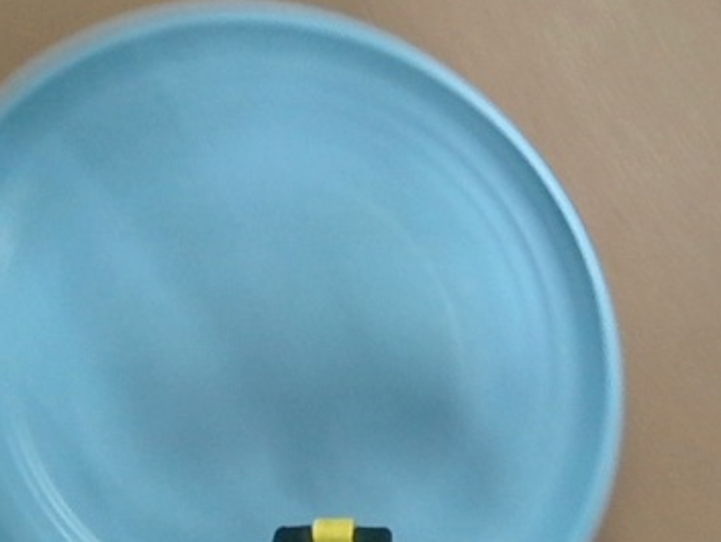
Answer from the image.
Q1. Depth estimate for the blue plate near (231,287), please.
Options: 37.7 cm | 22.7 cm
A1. 22.7 cm

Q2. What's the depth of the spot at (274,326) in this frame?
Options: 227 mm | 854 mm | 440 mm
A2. 227 mm

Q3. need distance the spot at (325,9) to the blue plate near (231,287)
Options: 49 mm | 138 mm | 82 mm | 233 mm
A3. 82 mm

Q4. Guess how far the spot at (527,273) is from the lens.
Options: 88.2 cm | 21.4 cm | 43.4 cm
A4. 21.4 cm

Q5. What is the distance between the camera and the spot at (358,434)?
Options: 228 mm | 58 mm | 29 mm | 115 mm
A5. 228 mm

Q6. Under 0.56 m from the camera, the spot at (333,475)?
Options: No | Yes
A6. Yes

